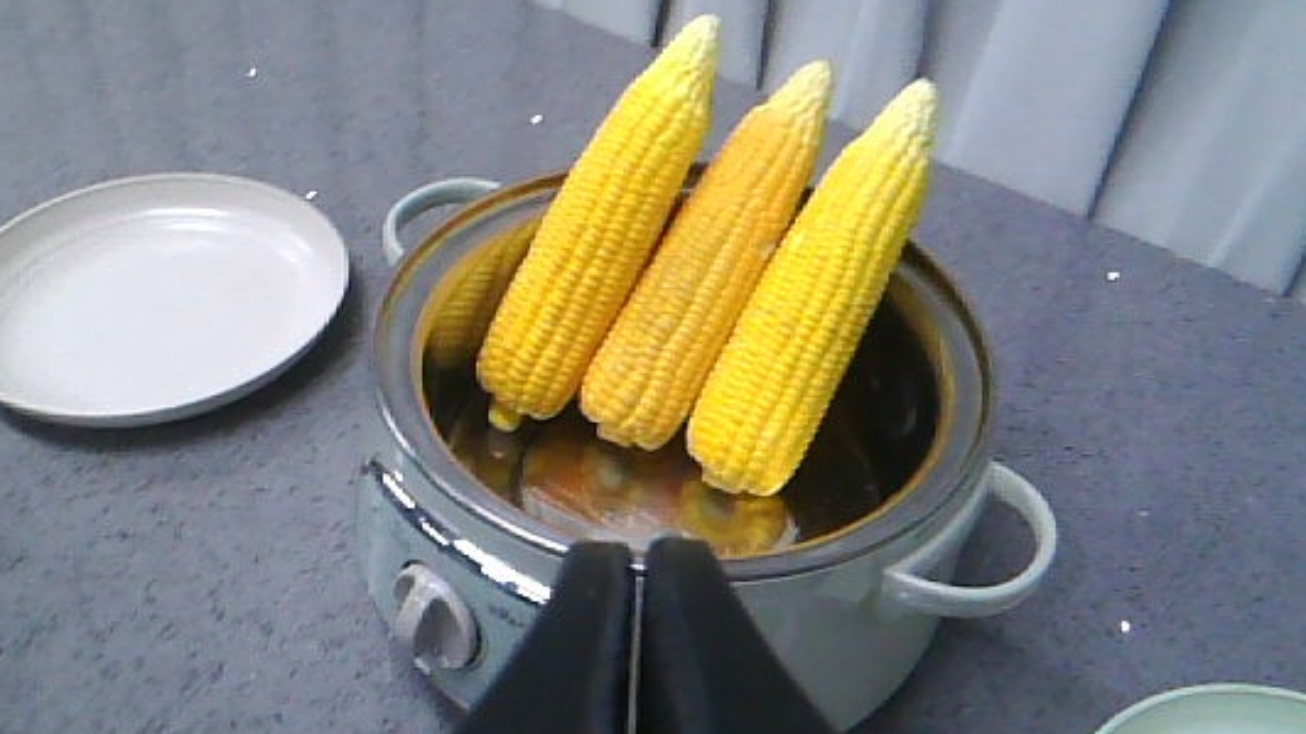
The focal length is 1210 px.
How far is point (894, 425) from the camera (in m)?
0.510
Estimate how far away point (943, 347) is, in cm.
48.1
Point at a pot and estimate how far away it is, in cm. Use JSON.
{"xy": [843, 563], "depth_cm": 38.7}
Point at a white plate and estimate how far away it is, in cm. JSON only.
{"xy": [138, 303], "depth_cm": 65.2}
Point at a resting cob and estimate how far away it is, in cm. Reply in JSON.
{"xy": [612, 204], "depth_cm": 49.5}
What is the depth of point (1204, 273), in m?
0.745
